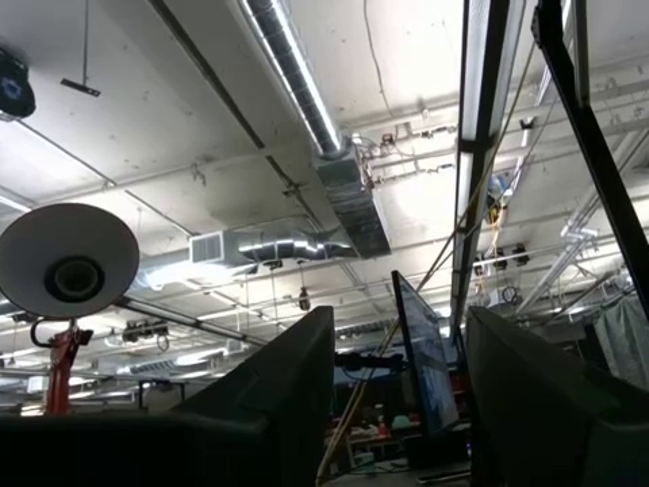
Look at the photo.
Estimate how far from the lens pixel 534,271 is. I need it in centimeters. about 486.7 centimeters
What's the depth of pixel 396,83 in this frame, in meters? about 2.462 meters
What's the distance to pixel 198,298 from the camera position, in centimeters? about 496.1 centimeters
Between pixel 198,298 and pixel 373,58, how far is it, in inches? about 137.9 inches
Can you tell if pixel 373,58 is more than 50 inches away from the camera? yes
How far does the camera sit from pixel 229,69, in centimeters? about 234.7 centimeters
